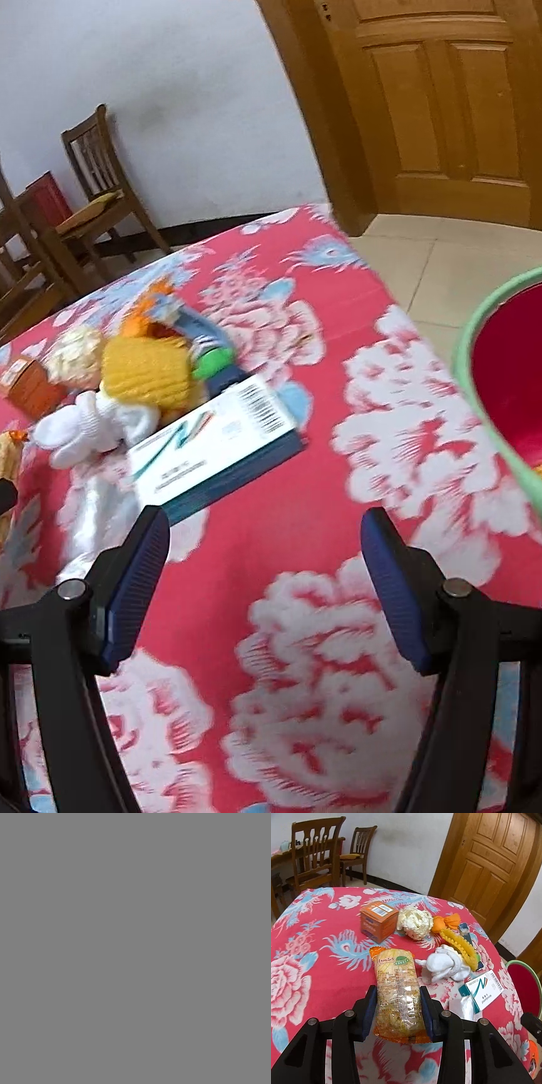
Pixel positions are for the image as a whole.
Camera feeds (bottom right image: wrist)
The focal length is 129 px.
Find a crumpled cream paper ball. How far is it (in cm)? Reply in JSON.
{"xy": [416, 922], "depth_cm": 20.2}
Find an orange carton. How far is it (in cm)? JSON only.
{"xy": [378, 921], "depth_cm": 17.2}
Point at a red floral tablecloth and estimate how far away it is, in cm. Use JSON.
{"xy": [304, 963], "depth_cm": 15.8}
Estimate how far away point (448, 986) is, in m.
0.18
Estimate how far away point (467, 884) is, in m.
1.18
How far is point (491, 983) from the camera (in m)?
0.18
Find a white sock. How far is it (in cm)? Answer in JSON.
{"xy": [444, 966], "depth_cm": 15.3}
